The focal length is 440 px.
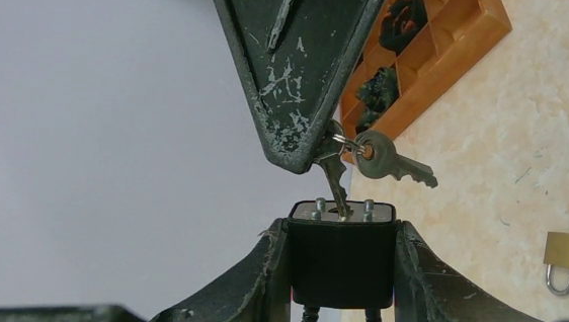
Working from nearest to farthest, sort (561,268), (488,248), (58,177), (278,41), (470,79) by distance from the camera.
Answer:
(278,41), (561,268), (488,248), (470,79), (58,177)

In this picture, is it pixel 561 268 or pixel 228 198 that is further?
pixel 228 198

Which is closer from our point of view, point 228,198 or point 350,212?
point 350,212

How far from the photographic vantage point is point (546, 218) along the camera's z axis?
403 mm

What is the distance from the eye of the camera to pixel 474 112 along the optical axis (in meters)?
0.553

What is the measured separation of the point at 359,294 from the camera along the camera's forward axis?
12.9 centimetres

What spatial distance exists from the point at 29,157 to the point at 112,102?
0.140m

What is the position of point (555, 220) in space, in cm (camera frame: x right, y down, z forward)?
(26.4, 5.8, 39.2)

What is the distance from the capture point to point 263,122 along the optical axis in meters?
0.127

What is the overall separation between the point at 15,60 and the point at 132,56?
6.22 inches

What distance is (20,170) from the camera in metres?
0.641

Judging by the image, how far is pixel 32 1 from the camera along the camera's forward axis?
2.411 ft

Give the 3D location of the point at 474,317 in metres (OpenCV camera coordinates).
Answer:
(0.031, 0.026, 0.067)

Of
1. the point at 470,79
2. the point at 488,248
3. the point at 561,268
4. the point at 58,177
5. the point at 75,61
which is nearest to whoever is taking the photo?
the point at 561,268

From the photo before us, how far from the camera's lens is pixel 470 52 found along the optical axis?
56.4 cm

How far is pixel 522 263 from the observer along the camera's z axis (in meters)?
0.412

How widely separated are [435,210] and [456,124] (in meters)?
0.123

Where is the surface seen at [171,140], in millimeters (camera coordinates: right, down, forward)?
(-179, -33, 739)

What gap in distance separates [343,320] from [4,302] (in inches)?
18.15

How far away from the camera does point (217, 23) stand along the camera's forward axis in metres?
0.859

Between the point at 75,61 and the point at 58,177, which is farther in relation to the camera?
the point at 75,61

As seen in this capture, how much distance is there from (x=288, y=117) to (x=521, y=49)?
49.4 centimetres

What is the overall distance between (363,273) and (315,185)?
68.6cm
